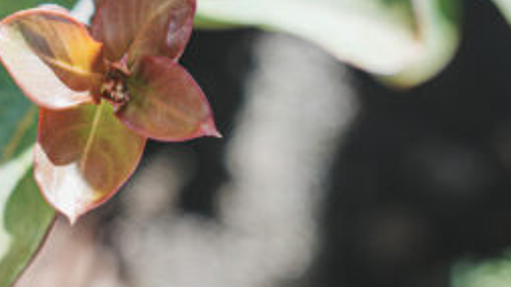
How far does the pink-tinged leaf at (83, 156) lie from the point of view of this shot in millimeters? Answer in JSON.
=> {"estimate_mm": 174}
What's the straight distance from the pink-tinged leaf at (83, 156) over to the point at (71, 190) in millimeters? Answer in JSON.
=> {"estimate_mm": 7}
Range to the point at (71, 190) in millimeters? Answer in JSON.
=> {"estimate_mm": 170}
Could you estimate how far the point at (156, 81) is from the camera in millimeters? Answer in JSON.
=> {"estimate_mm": 174}
Depth of the point at (17, 51) from the viewer in millimeters? Answer in JSON.
=> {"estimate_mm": 169}
